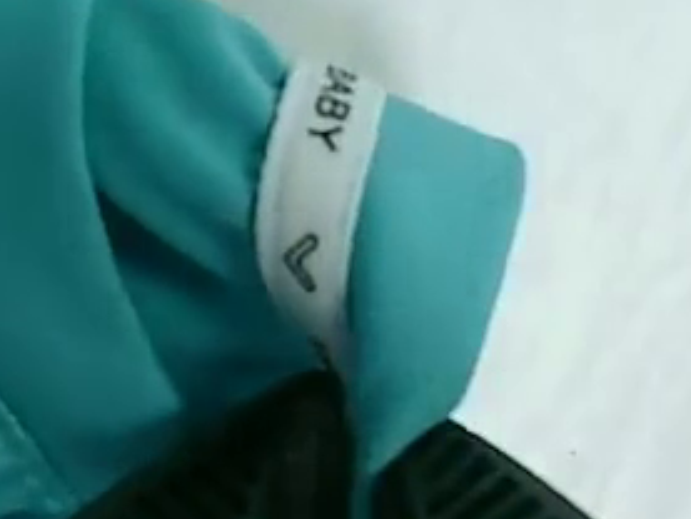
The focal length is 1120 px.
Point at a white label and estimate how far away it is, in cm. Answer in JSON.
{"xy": [315, 205], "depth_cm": 12.4}
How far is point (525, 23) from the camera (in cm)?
14.9
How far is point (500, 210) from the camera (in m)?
0.13
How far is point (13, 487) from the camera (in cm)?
13.1
